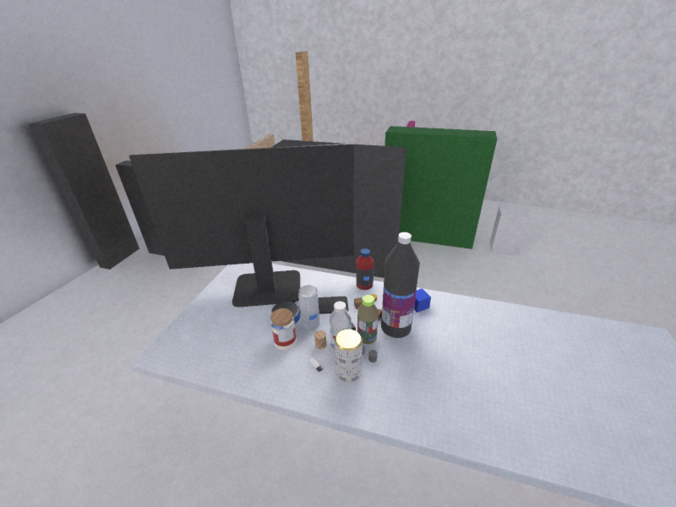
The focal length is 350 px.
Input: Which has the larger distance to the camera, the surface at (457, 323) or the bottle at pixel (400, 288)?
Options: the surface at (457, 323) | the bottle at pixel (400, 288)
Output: the surface at (457, 323)
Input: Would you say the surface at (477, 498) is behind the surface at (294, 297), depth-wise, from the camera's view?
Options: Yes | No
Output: Yes
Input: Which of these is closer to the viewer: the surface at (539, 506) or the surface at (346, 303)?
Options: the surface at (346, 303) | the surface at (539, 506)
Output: the surface at (346, 303)
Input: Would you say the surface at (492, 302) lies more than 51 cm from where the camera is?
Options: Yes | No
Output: Yes
